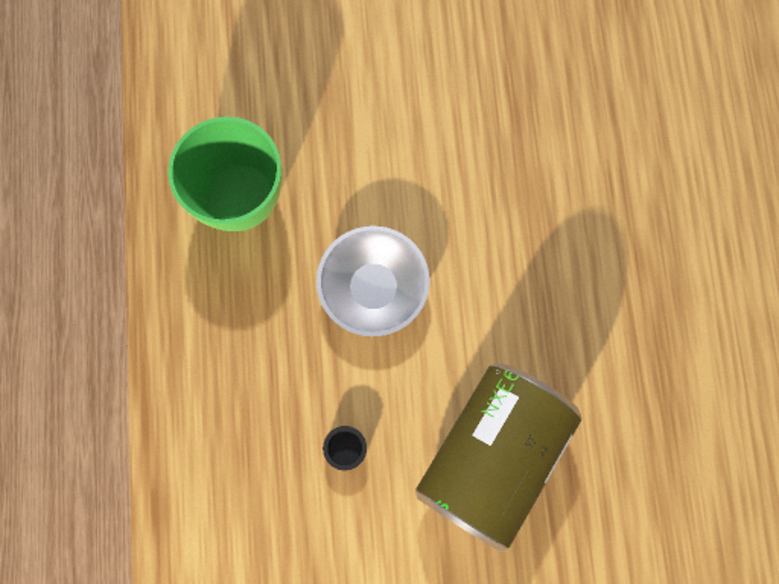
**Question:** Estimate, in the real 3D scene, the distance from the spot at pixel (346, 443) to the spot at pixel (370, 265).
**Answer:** 5 inches.

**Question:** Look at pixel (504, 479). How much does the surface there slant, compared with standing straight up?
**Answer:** 78 deg.

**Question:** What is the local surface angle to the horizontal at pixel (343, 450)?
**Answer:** 0 deg.

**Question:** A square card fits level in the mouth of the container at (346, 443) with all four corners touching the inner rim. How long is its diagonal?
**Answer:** 1 inch.

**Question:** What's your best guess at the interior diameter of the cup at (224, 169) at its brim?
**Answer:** 3 inches.

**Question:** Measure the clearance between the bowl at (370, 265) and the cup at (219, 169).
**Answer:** 2 inches.

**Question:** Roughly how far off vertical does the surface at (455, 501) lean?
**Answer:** 70 deg.

